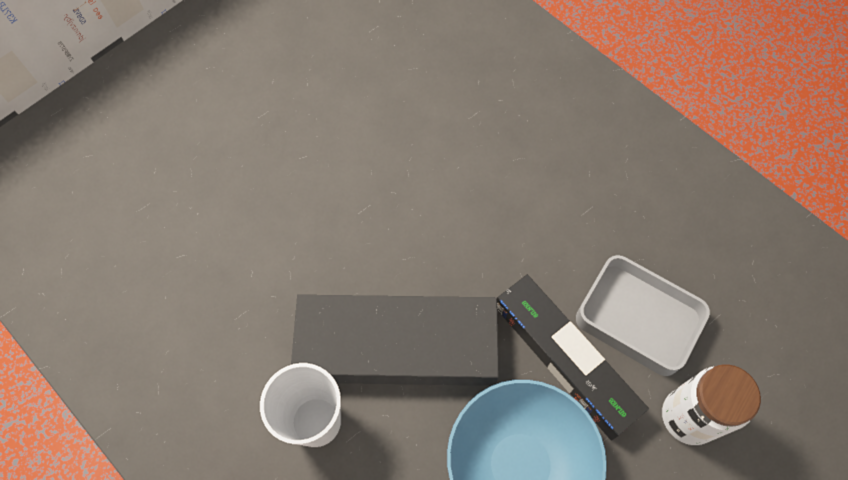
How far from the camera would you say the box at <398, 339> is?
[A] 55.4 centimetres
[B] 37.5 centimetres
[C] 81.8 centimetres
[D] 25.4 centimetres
[C] 81.8 centimetres
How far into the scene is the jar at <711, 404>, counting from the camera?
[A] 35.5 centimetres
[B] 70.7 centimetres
[B] 70.7 centimetres
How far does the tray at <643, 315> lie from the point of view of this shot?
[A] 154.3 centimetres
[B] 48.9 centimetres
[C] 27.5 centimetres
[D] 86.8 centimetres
[D] 86.8 centimetres
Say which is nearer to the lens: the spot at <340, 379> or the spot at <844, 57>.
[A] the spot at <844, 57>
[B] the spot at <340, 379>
[B] the spot at <340, 379>
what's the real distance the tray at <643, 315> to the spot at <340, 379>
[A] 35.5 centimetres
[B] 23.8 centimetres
[A] 35.5 centimetres
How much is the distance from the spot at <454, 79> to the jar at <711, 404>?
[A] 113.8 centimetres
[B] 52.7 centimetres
[B] 52.7 centimetres
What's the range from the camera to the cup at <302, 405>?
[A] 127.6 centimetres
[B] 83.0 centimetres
[B] 83.0 centimetres
